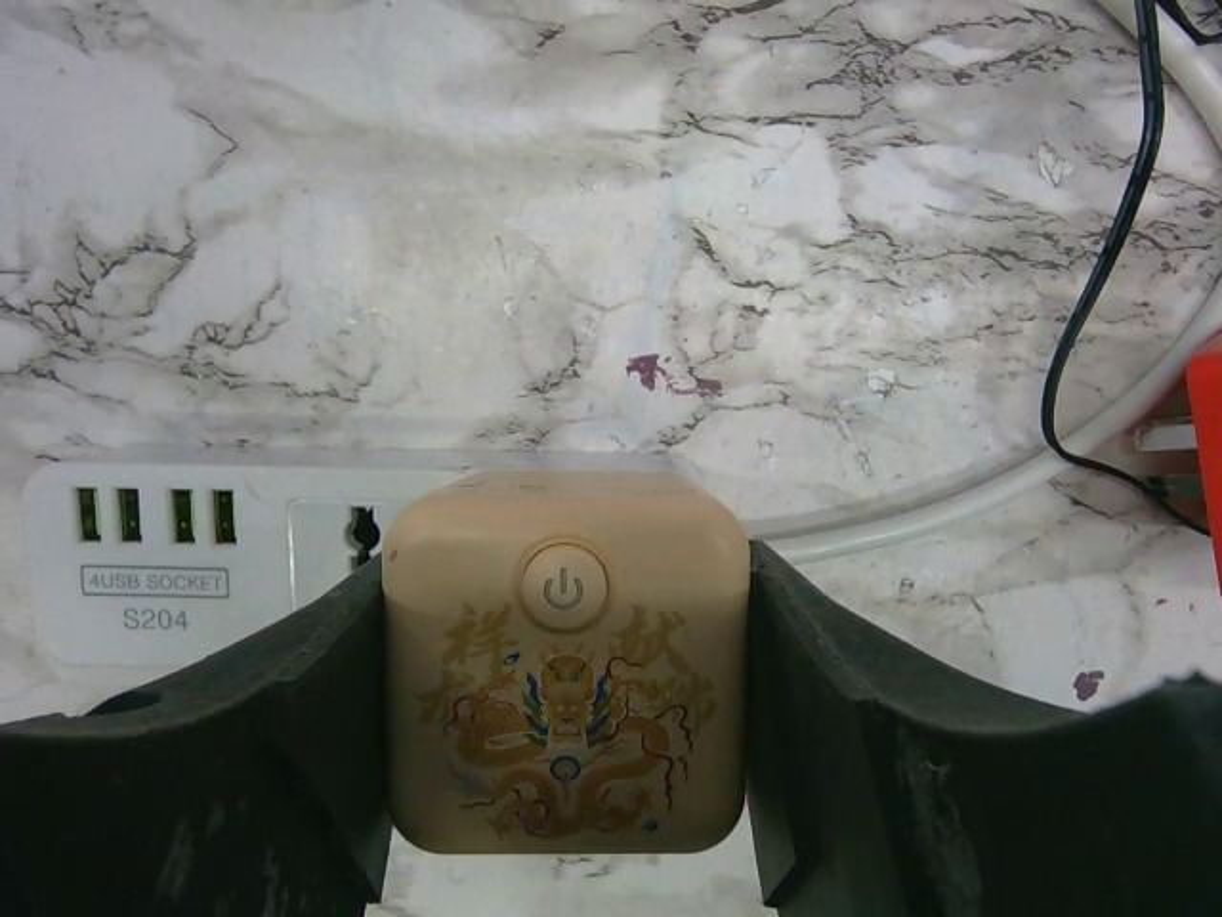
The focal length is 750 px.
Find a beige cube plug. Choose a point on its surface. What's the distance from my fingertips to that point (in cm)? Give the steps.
Where the fingertips would meet: at (587, 562), depth ≈ 14.9 cm
Beige cube plug: at (566, 606), depth ≈ 11.1 cm
Forward = object depth − fingertip depth = 11.1 − 14.9 = -3.8 cm
Right of the fingertips ≈ -0.2 cm
Down from the fingertips ≈ 0.2 cm
Straight-line distance = √(forward² + right² + down²) = √((-3.8)² + (-0.2)² + 0.2²) = 3.8 cm
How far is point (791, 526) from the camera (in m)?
0.202
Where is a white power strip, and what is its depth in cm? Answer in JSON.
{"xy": [163, 554], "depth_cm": 17.5}
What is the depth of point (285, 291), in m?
0.192
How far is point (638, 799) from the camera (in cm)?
11.3
